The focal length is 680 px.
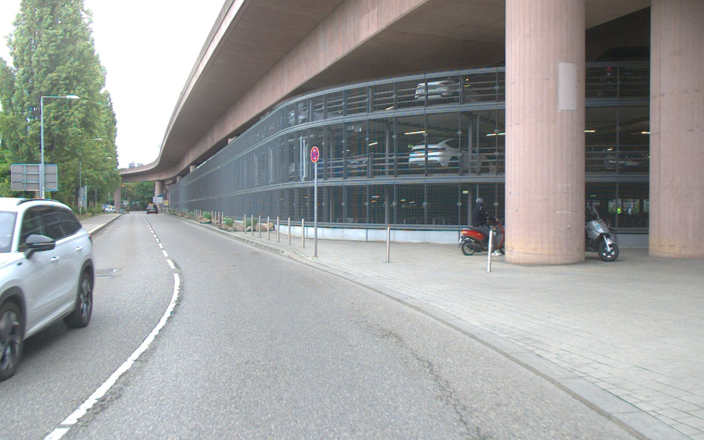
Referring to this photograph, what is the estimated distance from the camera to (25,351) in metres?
6.71

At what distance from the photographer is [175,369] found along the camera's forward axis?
251 inches

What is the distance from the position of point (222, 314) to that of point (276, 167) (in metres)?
27.2

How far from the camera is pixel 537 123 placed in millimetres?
16777

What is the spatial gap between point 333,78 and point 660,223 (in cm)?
1972

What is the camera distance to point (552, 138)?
54.8 feet

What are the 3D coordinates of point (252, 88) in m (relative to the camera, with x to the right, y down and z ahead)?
(-7.51, -9.47, 51.23)

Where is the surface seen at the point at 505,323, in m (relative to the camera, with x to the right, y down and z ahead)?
(1.92, 1.23, 8.51)

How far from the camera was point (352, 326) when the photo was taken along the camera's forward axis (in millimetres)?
8518

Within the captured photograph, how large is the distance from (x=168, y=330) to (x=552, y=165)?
1122cm

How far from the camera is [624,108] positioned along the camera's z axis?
25360 millimetres

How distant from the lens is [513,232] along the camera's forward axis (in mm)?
17335

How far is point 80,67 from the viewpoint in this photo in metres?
58.2

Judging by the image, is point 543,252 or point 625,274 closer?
point 625,274

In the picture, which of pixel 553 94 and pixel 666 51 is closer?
pixel 553 94

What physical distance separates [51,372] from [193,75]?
48.4m

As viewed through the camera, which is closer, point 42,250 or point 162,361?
point 162,361

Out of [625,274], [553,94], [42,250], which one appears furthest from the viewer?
[553,94]

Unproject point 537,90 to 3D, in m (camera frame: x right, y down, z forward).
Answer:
(4.60, -3.07, 16.79)

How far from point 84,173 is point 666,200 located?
71.2 meters

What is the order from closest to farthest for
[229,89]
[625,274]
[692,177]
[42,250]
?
[42,250] < [625,274] < [692,177] < [229,89]

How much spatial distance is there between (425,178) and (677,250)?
34.2 feet

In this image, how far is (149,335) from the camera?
27.1ft
